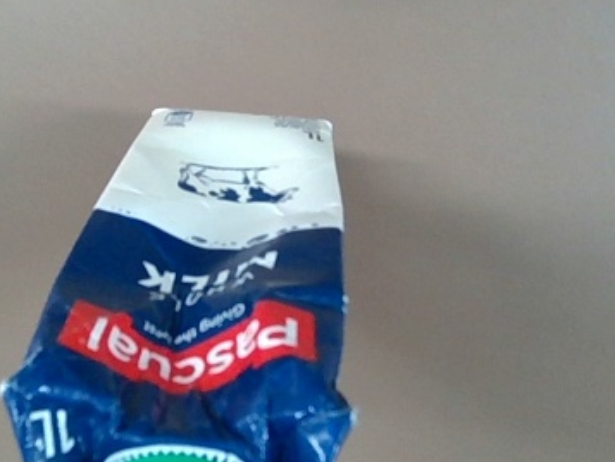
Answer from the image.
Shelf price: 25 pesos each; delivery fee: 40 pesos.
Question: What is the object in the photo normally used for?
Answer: It is used to store and pour a drink.

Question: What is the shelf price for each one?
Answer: The shelf price is 25 pesos each.

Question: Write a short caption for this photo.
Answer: Upside-down carton on plain surface

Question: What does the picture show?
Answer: It shows a blue and white Pascual whole milk carton, seen upside down against a plain brownish-grey background.

Question: Which is the more faraway one, point (76, 200) or point (340, 261)?
Answer: It's point (76, 200).

